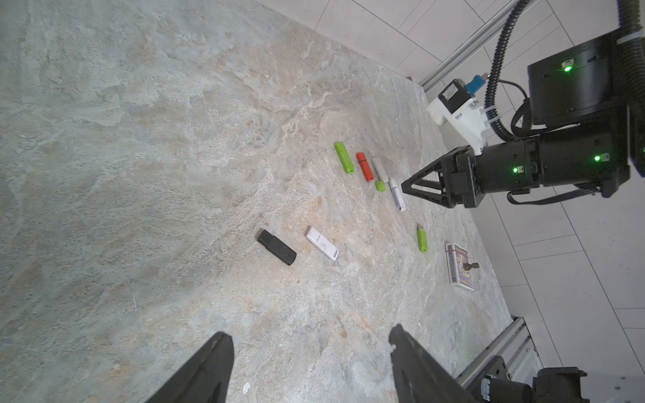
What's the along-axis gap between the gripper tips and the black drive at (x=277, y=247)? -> 16.7 cm or so.
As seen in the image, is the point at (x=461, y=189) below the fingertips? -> Nope.
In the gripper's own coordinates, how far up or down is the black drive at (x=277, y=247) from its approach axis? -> The gripper's vertical error to the black drive at (x=277, y=247), expressed in its own frame, is 7.5 cm down.
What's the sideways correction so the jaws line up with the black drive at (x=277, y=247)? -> It's 4.4 cm left.
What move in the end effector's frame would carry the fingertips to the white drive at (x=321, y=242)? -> Move the gripper 1.2 cm right, 9.5 cm down and 20.6 cm forward.
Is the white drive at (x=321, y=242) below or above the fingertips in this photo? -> In the photo, the white drive at (x=321, y=242) is above the fingertips.
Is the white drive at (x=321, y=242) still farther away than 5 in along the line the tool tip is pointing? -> yep
